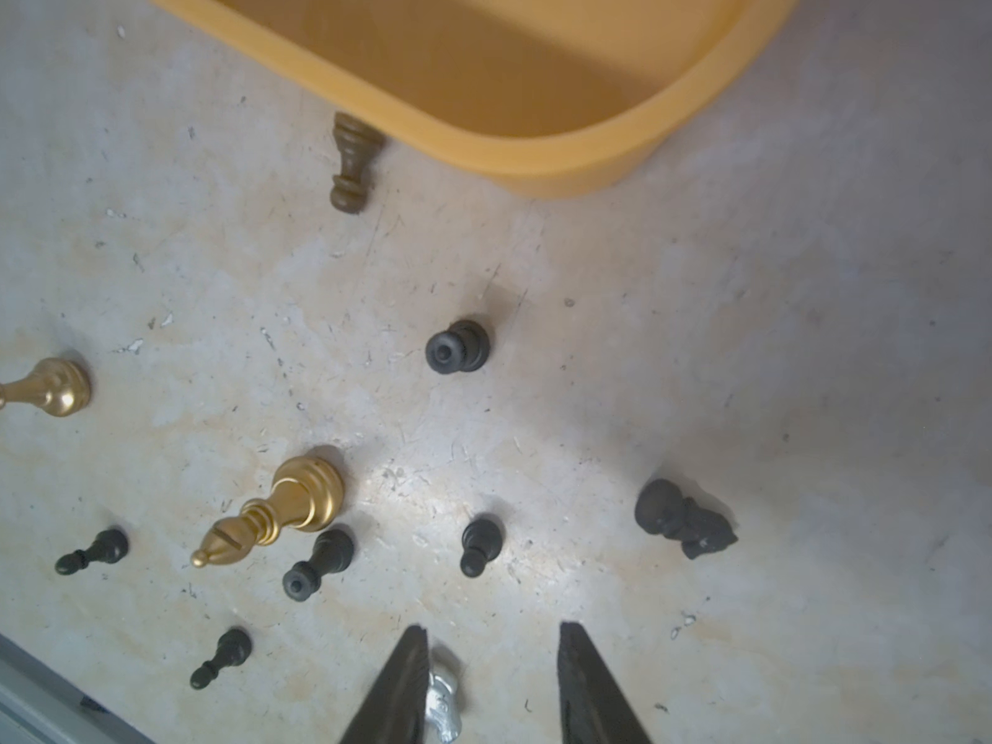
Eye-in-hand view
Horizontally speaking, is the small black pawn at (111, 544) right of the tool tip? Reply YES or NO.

NO.

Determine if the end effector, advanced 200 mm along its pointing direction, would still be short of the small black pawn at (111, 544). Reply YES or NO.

NO.

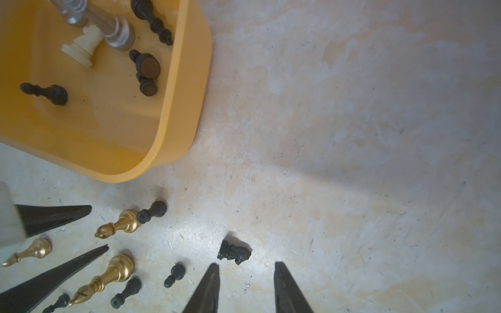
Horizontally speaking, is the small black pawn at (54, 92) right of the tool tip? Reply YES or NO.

NO.

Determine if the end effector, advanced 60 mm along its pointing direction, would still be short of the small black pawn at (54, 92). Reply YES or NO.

YES.

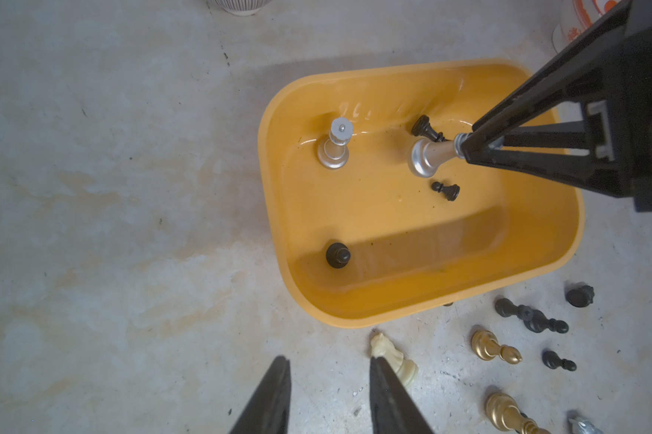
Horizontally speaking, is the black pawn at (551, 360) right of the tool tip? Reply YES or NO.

YES.

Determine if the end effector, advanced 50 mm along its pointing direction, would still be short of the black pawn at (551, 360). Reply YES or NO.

YES.

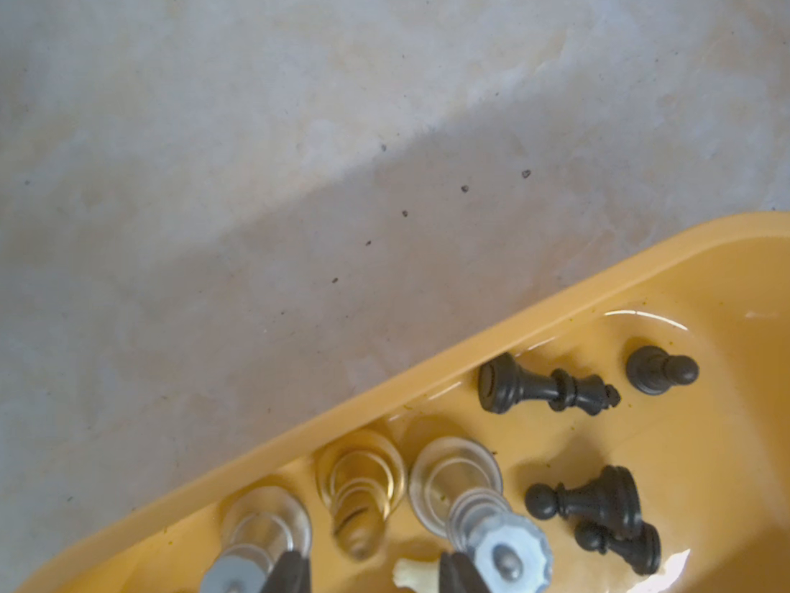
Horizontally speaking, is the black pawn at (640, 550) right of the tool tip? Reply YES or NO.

YES.

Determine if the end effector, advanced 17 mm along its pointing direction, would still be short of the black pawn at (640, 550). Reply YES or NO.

YES.

